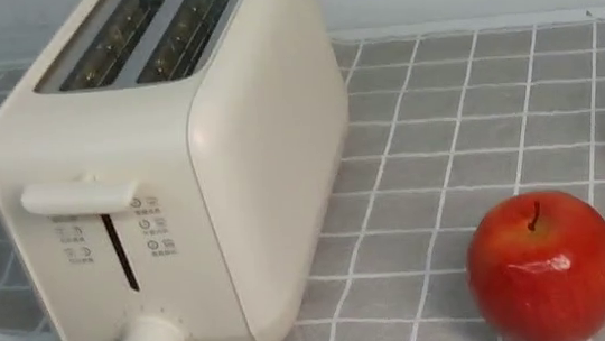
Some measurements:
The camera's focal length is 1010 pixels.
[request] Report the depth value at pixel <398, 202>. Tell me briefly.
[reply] Somewhere near 67.8 cm.
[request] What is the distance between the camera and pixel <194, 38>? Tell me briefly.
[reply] Somewhere near 58.0 cm.
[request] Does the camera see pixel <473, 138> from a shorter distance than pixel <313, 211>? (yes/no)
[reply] no
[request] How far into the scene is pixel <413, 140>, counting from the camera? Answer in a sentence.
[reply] I'd estimate 72.9 cm.
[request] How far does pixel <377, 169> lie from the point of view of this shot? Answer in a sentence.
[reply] It's about 71.3 cm away.
